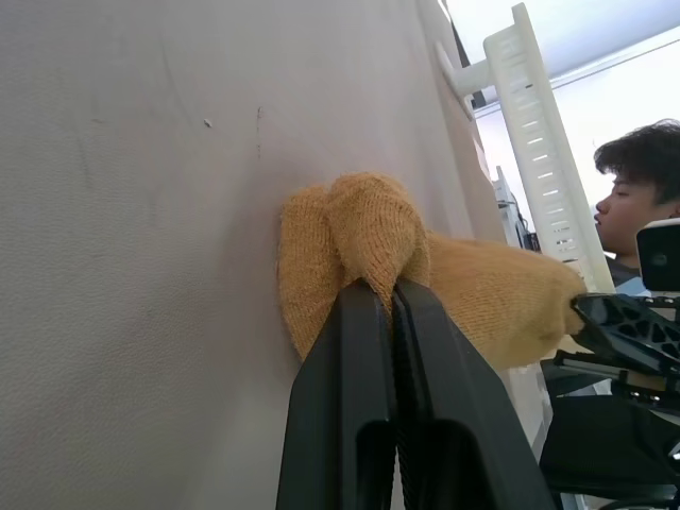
What's the camera depth reading for pixel <481, 312> (inches)? 5.0 inches
What's the camera depth reading for pixel <261, 333> (inches)? 4.2 inches
What's the camera depth reading for pixel <66, 441> (inches)? 2.5 inches
